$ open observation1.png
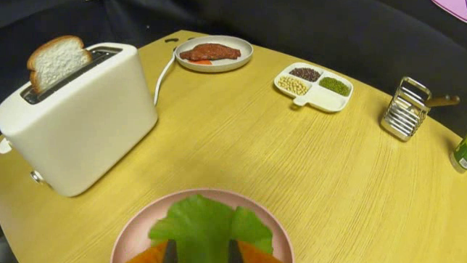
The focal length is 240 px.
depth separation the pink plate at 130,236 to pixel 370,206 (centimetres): 6.3
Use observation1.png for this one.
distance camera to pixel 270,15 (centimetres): 59.2
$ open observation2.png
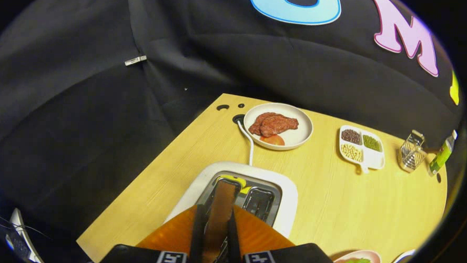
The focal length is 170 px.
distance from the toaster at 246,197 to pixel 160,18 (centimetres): 77.8
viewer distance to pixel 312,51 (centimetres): 44.1
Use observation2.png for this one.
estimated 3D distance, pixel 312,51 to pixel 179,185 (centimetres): 56.6
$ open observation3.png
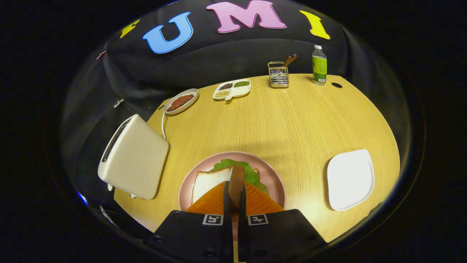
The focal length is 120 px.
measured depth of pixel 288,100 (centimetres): 34.9
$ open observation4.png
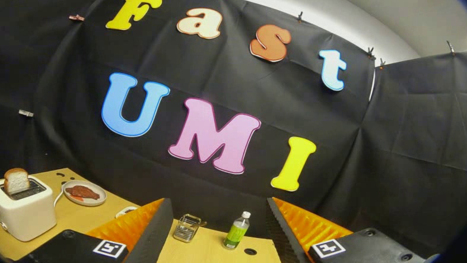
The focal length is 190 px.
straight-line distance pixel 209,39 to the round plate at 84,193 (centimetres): 97.9
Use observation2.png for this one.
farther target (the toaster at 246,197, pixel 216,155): pixel 216,155
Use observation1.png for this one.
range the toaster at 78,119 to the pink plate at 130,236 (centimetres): 16.9
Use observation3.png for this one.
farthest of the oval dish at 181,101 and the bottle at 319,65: oval dish
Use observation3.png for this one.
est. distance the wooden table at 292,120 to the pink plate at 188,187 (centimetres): 30.0
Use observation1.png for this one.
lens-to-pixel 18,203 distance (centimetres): 26.5
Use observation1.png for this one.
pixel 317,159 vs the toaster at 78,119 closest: toaster at 78,119
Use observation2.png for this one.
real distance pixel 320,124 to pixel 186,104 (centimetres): 59.2
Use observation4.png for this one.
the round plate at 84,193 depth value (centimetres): 58.5
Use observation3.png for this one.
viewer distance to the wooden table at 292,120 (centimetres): 29.0
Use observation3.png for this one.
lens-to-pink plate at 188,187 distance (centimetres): 19.7
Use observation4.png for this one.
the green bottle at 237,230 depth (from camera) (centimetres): 62.9
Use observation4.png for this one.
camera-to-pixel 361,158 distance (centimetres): 84.1
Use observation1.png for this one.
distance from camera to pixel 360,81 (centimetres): 52.3
